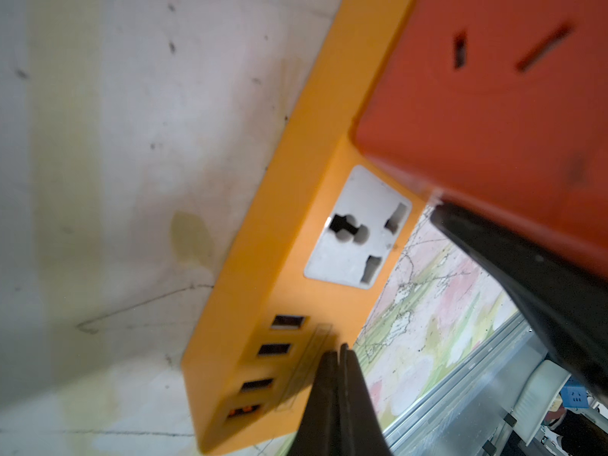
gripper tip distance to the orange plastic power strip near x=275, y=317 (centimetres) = 3.7
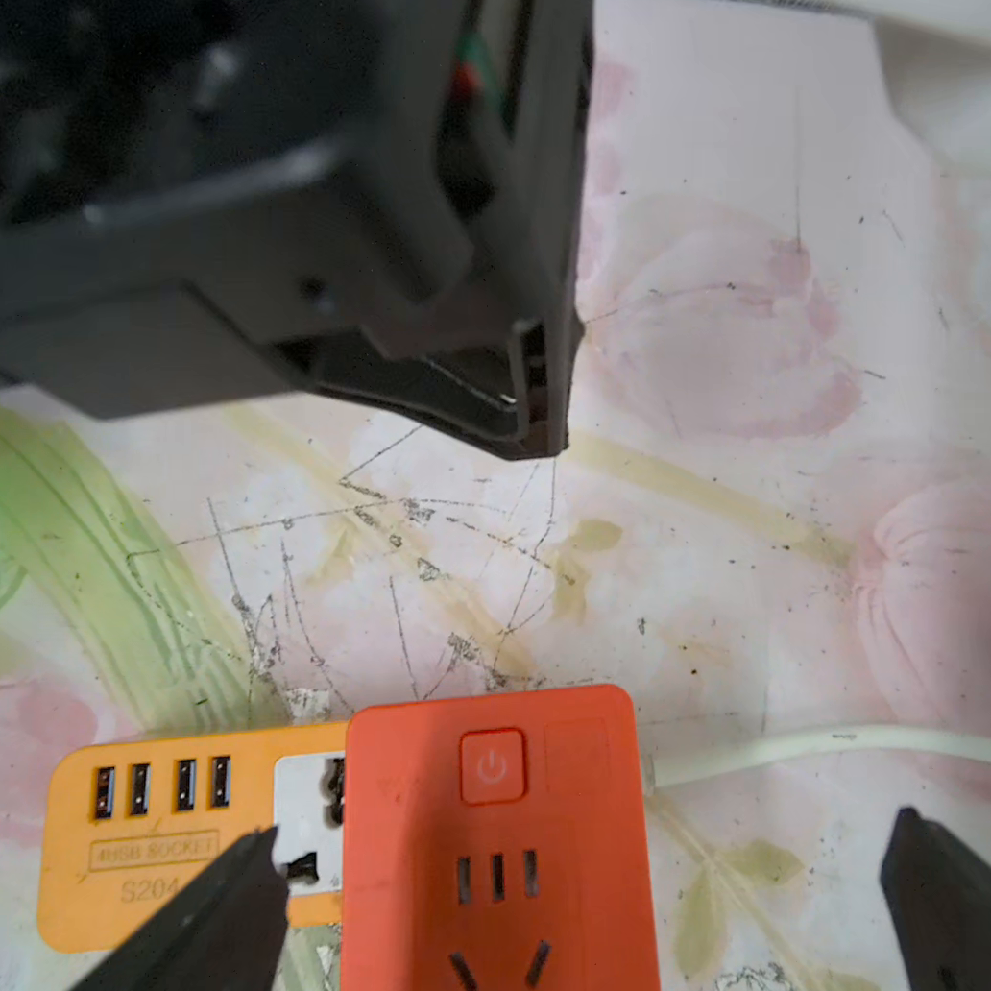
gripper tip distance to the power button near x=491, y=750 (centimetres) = 4.0
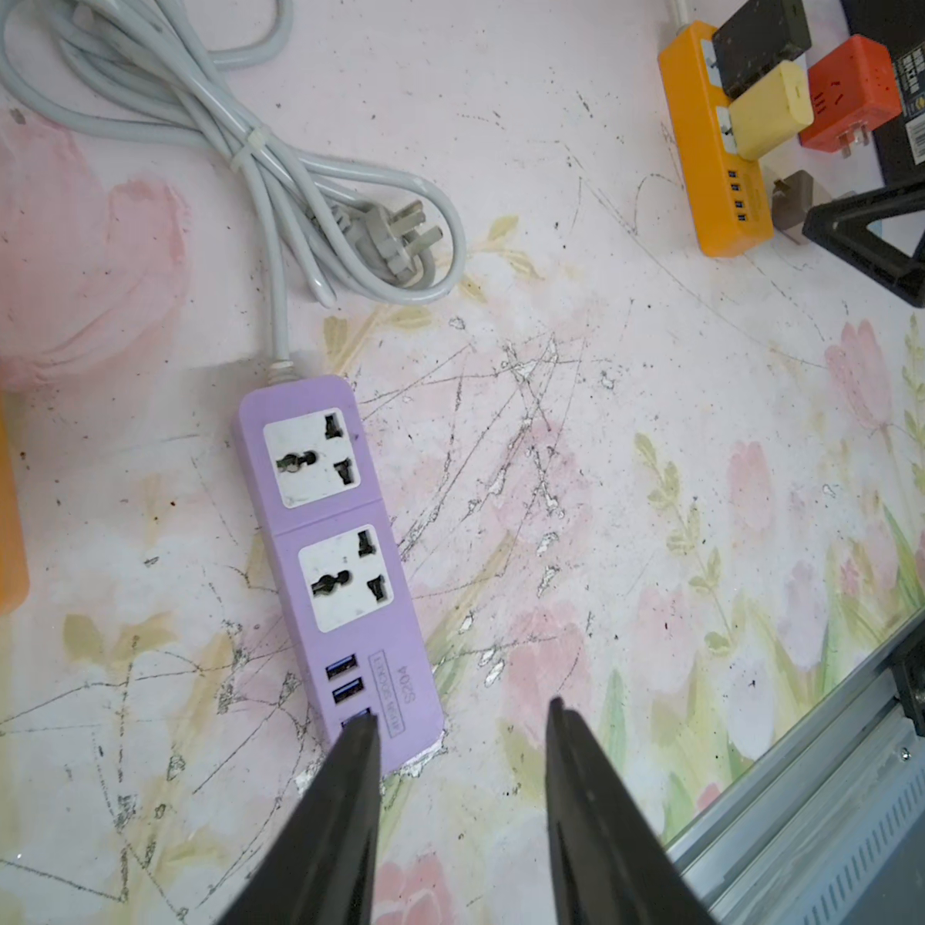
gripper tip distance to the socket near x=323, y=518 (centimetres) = 13.8
